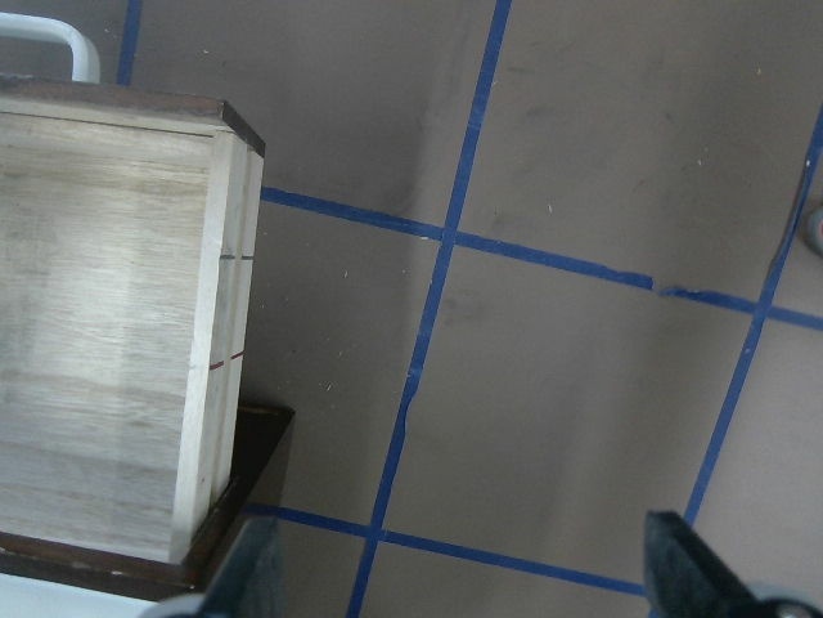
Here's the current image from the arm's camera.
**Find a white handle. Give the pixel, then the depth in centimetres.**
column 62, row 28, 27.6 cm

